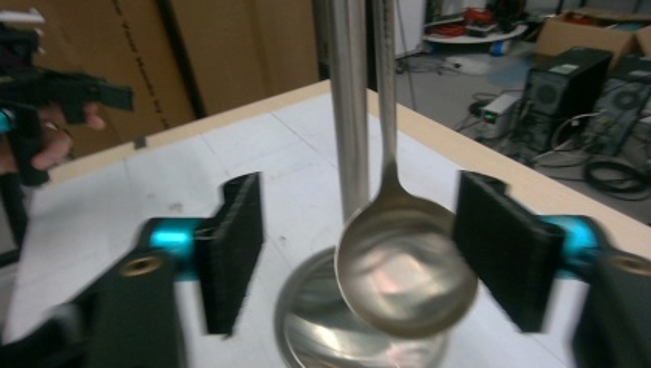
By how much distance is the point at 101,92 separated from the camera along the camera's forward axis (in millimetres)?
332

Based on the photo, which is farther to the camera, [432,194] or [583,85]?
[583,85]

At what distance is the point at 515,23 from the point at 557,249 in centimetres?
343.0

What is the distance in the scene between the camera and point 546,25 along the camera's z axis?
2286 millimetres

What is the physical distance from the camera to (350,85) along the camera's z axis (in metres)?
0.164

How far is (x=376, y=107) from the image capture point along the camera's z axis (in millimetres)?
604

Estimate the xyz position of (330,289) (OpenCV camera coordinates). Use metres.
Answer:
(0.004, 0.094, 0.300)

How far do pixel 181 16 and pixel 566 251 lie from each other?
1.767 m

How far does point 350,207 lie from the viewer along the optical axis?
210 millimetres

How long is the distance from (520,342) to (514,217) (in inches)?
9.25

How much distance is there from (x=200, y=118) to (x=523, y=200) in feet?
5.595

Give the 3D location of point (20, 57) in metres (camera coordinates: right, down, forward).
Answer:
(-0.287, -0.119, 0.314)

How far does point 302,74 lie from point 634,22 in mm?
2135

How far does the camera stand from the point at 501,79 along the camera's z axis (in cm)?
232.6

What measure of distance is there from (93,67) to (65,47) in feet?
0.367

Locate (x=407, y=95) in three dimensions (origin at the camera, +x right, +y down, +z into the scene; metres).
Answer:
(0.552, -0.599, 2.264)

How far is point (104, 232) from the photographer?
395mm

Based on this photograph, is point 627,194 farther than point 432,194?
Yes

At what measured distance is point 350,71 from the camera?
0.160 meters

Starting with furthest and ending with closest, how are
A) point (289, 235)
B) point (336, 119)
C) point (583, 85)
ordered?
1. point (583, 85)
2. point (289, 235)
3. point (336, 119)

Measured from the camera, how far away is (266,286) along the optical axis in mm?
315

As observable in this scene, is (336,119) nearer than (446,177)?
Yes

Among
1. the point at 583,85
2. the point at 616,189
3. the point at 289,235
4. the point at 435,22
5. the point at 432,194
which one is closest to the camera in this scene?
the point at 289,235
